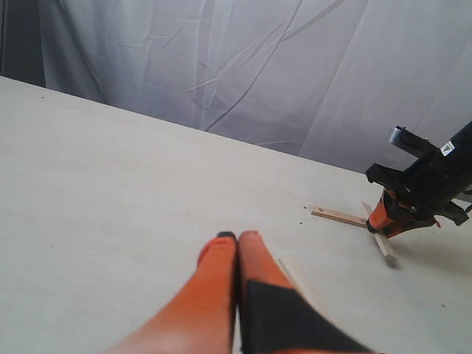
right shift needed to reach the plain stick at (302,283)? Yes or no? Yes
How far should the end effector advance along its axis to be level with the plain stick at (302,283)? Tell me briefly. Looks like 9.5 inches.
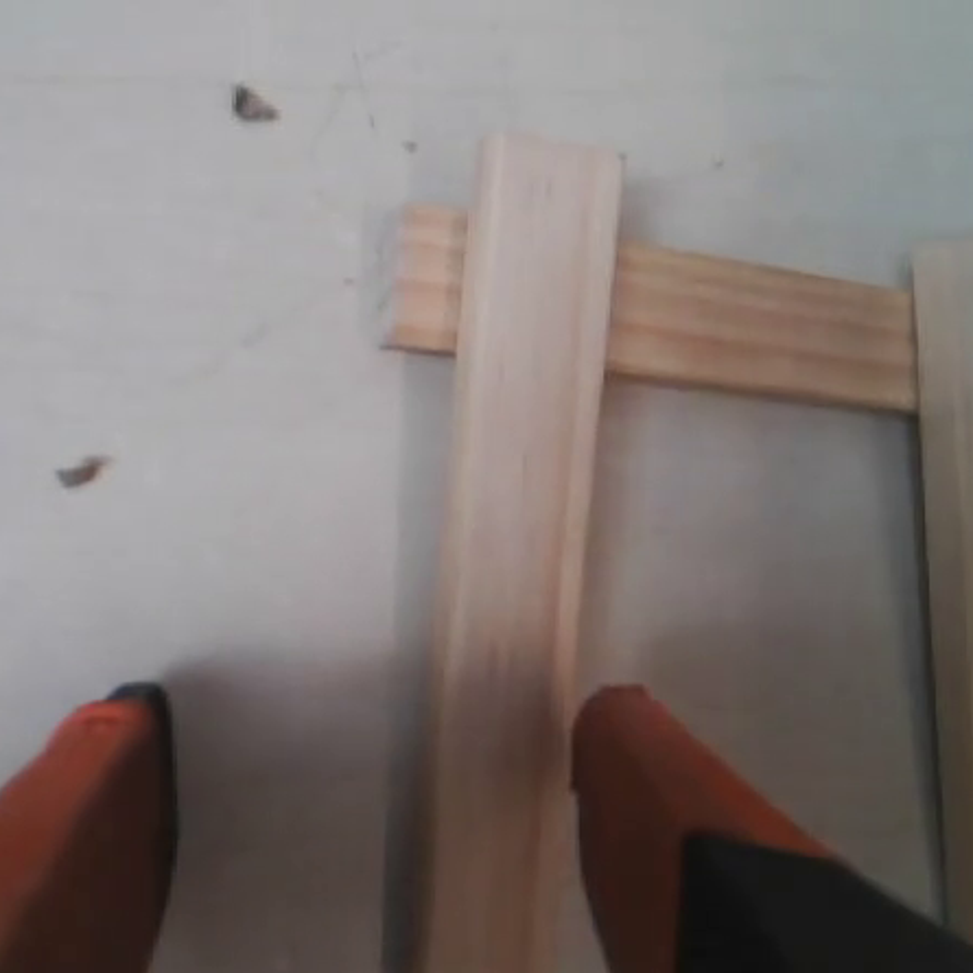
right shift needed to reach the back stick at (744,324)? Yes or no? Yes
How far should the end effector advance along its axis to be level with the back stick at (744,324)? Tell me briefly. Looks like 2.0 inches.
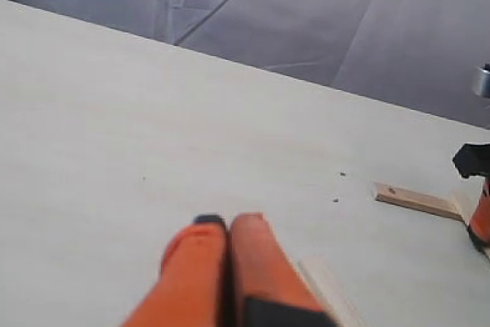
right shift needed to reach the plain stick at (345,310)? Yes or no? Yes
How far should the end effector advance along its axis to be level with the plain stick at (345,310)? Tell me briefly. Looks like 9.4 inches.
